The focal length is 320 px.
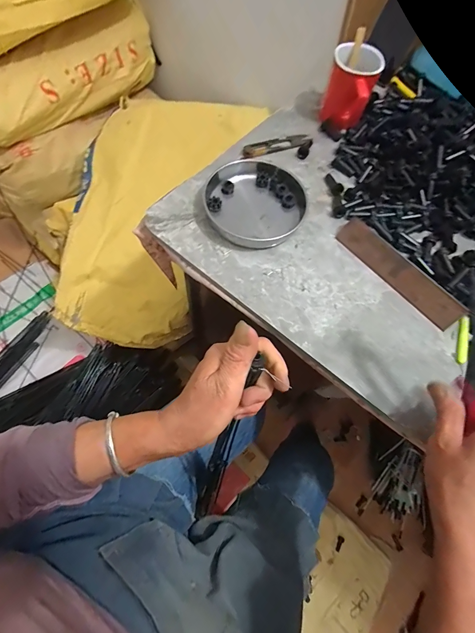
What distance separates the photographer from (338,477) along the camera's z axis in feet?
3.497

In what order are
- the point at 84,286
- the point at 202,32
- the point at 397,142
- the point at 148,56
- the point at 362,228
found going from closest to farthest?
the point at 362,228 < the point at 397,142 < the point at 84,286 < the point at 148,56 < the point at 202,32

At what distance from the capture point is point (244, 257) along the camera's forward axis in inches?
16.74

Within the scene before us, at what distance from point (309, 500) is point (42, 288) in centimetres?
122.8

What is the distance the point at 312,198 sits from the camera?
18.77 inches

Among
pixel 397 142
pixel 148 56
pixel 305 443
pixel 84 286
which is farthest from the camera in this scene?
pixel 148 56

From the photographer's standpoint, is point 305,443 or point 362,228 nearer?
point 362,228

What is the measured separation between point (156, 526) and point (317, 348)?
1.023 feet

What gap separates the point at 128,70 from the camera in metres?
0.987

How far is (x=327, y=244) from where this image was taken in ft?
1.458

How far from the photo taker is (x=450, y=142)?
1.591ft

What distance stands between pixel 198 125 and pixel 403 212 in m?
0.687

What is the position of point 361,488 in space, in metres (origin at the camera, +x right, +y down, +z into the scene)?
(0.409, 0.569, 1.047)

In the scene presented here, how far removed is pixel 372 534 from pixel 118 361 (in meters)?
0.949

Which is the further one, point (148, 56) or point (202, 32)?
point (202, 32)

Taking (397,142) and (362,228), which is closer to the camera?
(362,228)

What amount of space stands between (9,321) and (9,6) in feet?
3.117

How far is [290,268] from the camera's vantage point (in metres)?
0.421

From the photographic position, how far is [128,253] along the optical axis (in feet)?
2.932

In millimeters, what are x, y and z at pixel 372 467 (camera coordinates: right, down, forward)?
(452, 506, 1065)

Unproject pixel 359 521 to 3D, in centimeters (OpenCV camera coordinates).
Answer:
(38.8, 65.4, 101.0)

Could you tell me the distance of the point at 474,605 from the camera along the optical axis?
0.230m

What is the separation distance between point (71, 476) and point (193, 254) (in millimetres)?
278
